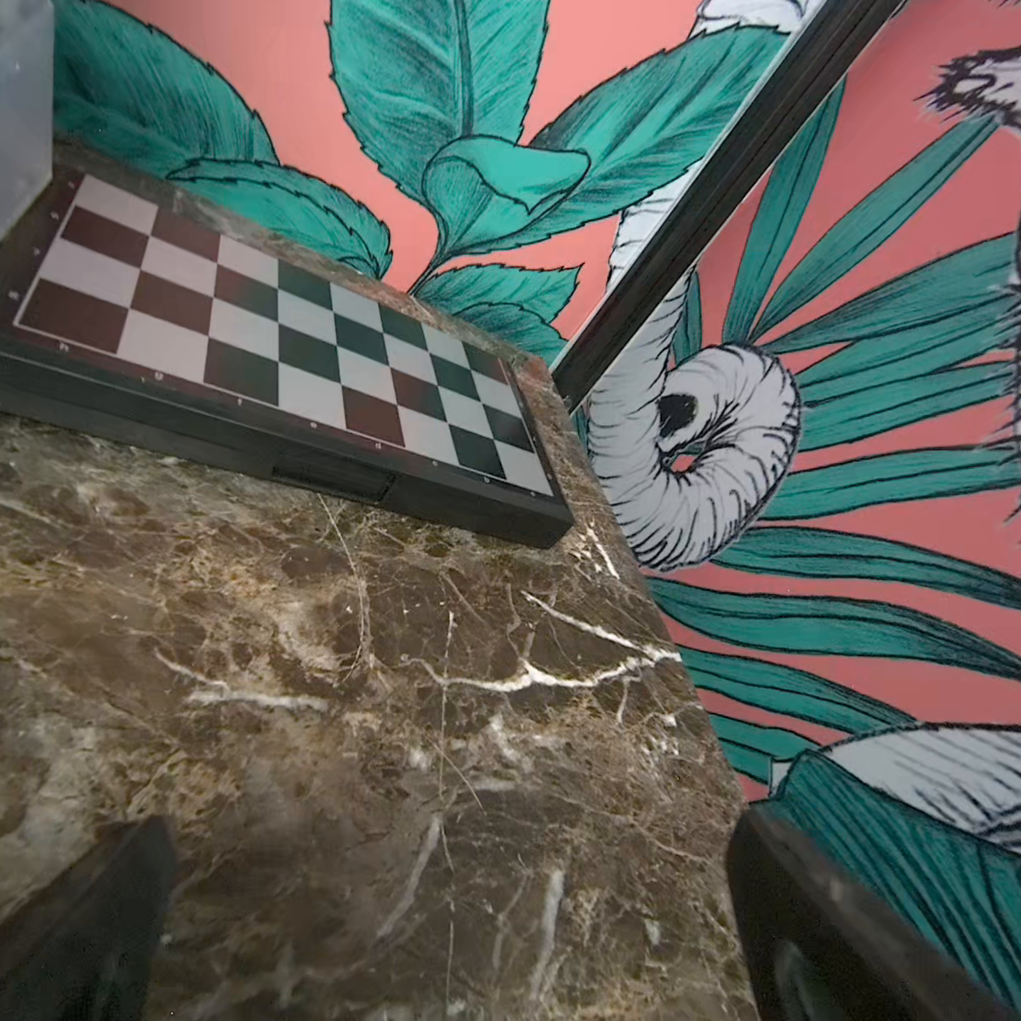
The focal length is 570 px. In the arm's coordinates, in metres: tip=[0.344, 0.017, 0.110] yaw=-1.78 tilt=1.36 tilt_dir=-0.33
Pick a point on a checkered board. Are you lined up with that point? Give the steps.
Checkered board: pixel (151, 299)
Where the gripper would land, going straight down: (267, 994)
Offset right in the picture ≈ -0.117 m
Offset up in the picture ≈ 0.211 m
Picture right, in the arm's axes = (cos(yaw), sin(yaw)) = (cos(-1.78), sin(-1.78)) = (-0.208, -0.978)
Picture up, in the arm's axes = (-sin(yaw), cos(yaw)) = (0.978, -0.208)
Move = offset right × picture right + offset up × picture up = -0.117 × (-0.208, -0.978) + 0.211 × (0.978, -0.208) = (0.231, 0.071) m
New position = tip + move = (0.344, 0.017) + (0.231, 0.071) = (0.575, 0.088) m
Distance to move = √(0.231² + 0.071²) = 0.242 m
Lined up (within 0.02 m)? 0.242 ≥ 0.02, so no
